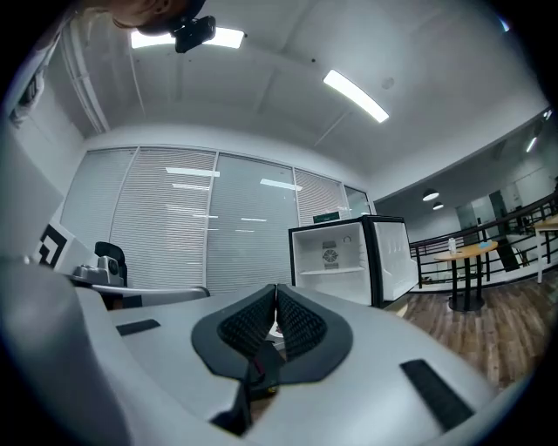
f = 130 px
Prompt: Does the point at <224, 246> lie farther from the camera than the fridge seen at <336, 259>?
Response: yes

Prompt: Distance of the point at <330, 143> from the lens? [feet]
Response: about 9ft

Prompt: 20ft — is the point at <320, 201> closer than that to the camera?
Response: yes

